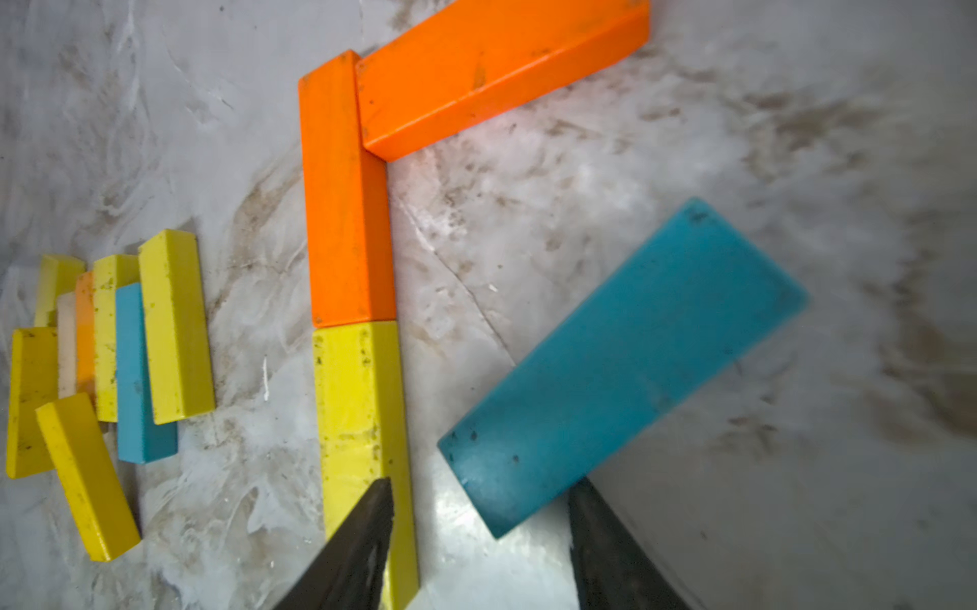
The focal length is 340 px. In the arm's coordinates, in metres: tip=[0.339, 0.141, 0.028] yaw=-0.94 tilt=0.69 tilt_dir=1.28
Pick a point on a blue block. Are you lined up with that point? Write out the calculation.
Blue block: at (624, 364)
Going straight down, the gripper lands at: (483, 497)
Error right in the image: about 0.038 m
Error up in the image: about 0.037 m
Image right, in the arm's axes = (cos(yaw), sin(yaw)) = (cos(-0.94), sin(-0.94)) = (0.590, -0.808)
Image up, in the arm's axes = (-sin(yaw), cos(yaw)) = (0.808, 0.590)
Move = error right * image right + error up * image up = 0.038 * (0.590, -0.808) + 0.037 * (0.808, 0.590) = (0.052, -0.009) m
Target = tip + move = (0.339, 0.141) + (0.052, -0.009) = (0.391, 0.132) m
Length of the move = sqrt(0.052^2 + (-0.009)^2) = 0.053 m
Lined up (within 0.02 m)? 0.053 >= 0.02, so no
